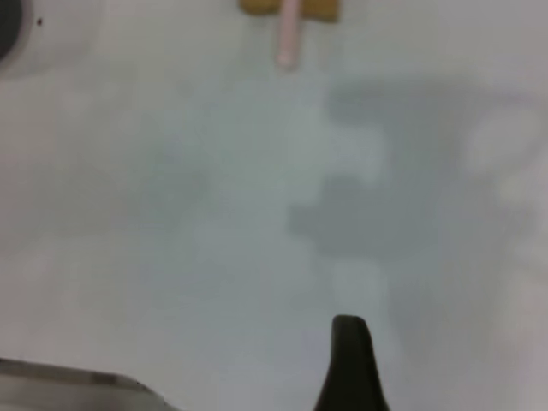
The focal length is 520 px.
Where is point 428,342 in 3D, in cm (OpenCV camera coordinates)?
(11.4, 9.5, 37.6)

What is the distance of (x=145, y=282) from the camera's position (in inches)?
15.25

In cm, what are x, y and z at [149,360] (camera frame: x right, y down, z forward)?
(-9.0, 11.3, 39.2)

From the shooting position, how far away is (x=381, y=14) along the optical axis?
362mm

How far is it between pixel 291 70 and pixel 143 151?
122mm

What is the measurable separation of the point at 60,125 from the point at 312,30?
194 millimetres

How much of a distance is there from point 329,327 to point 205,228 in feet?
0.381

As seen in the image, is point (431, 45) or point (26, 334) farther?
point (26, 334)

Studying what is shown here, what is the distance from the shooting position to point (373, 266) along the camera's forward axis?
0.374 m

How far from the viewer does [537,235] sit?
364 millimetres

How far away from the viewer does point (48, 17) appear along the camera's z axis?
37.8cm

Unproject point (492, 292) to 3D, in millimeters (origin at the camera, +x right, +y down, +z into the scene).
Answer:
(157, 58, 370)

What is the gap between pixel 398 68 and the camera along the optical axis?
0.363 meters

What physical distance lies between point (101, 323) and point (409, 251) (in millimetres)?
233

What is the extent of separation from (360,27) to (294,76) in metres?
0.056

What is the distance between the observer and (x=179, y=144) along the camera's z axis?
377mm

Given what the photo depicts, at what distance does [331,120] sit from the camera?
0.369m

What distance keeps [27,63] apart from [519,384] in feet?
1.385

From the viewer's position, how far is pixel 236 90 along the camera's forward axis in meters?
0.372
